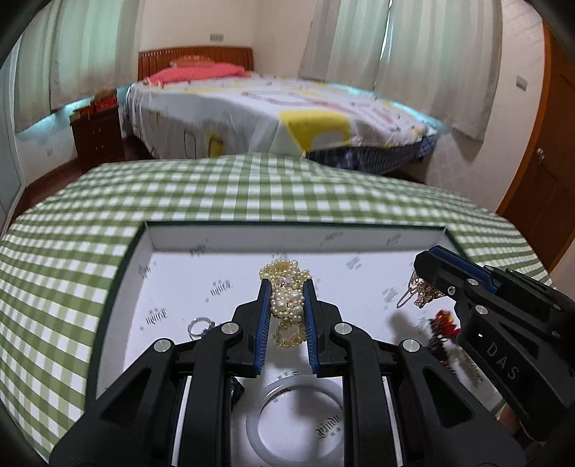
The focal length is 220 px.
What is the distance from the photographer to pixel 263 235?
195mm

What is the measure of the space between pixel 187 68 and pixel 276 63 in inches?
40.50

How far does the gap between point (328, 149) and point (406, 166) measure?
4.486 feet

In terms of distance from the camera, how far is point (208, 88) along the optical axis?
711 mm

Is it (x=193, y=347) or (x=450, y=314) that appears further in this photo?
(x=450, y=314)

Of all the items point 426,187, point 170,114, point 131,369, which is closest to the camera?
point 131,369

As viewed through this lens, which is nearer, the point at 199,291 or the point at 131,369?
the point at 131,369

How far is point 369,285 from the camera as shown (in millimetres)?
191

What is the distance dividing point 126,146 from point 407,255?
2260mm

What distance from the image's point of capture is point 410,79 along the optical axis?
1.100 meters

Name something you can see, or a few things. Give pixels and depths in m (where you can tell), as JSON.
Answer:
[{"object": "tray", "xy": [252, 237], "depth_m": 0.195}, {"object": "gold chain", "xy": [419, 293]}, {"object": "green checked tablecloth", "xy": [252, 187], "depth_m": 0.290}, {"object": "pearl necklace", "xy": [286, 298]}, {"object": "small silver ring", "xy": [198, 326]}, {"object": "clear bangle", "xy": [295, 417]}]

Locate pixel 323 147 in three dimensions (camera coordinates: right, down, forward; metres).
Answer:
(0.081, -0.194, 0.477)

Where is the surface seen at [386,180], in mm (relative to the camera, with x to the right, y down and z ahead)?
(209, -109, 427)

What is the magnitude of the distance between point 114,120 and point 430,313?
7.003 feet

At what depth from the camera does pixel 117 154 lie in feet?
4.641

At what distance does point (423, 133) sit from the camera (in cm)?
107.1

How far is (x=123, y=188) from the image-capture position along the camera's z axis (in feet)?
0.845

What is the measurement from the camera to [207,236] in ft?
0.618
